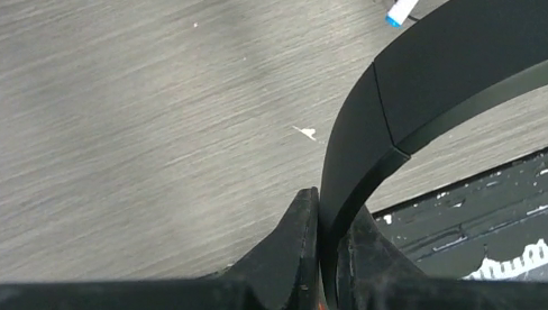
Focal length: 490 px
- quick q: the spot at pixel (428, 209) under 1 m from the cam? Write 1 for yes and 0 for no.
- 1
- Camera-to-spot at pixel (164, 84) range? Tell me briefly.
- Somewhere near 0.405 m.
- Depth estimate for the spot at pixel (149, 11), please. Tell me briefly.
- Around 0.382 m.
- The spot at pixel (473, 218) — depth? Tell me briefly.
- Depth: 0.459 m.
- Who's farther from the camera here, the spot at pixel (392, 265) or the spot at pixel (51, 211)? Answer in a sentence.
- The spot at pixel (51, 211), it's more distant.
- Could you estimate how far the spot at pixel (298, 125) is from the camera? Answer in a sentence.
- The spot at pixel (298, 125) sits about 0.420 m away.
